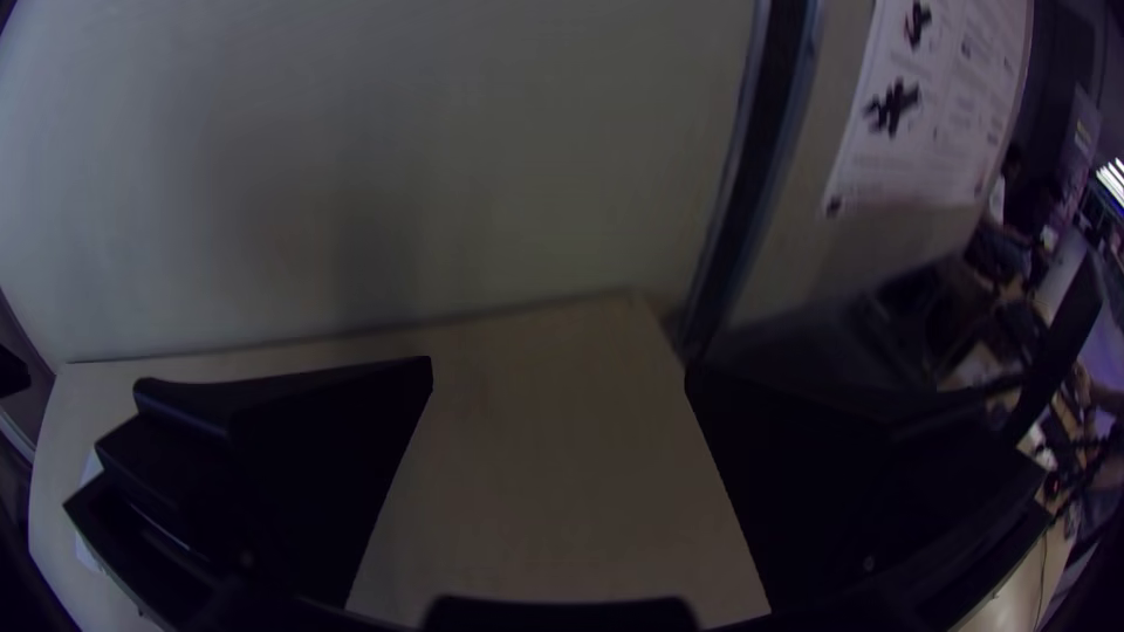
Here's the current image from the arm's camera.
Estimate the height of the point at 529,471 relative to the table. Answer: Its height is 0 millimetres.
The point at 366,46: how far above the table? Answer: It's 337 millimetres up.
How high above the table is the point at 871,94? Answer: Its height is 319 millimetres.
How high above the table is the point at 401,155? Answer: It's 220 millimetres up.
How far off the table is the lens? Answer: It's 377 millimetres up.
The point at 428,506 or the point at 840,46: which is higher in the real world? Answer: The point at 840,46 is higher.
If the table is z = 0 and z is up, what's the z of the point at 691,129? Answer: It's 228 millimetres up.
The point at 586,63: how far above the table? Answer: Its height is 301 millimetres.
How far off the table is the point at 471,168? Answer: Its height is 195 millimetres.
